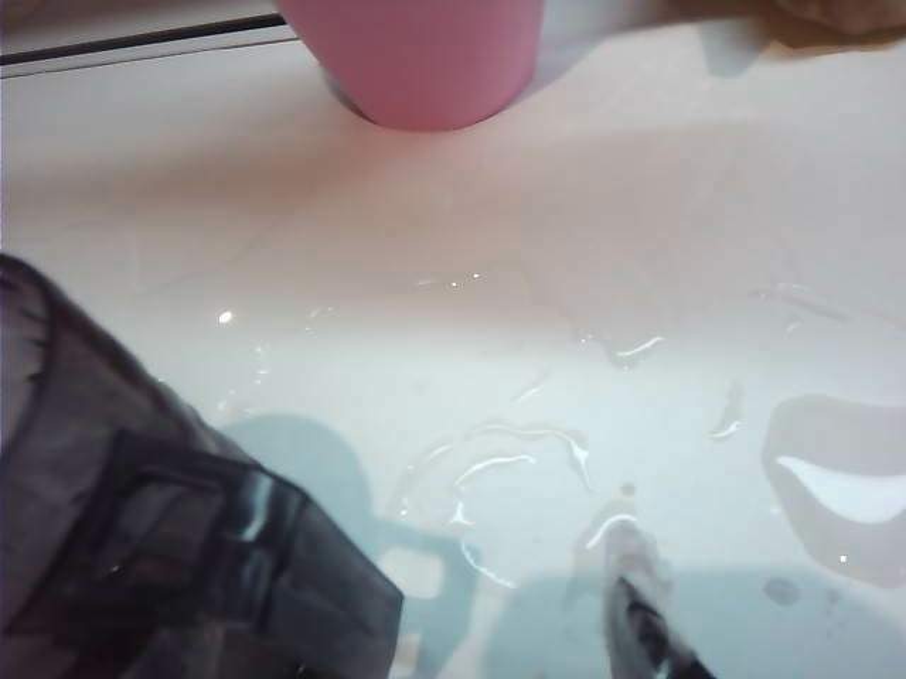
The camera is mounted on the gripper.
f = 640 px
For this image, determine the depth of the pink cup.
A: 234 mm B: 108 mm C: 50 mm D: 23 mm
A
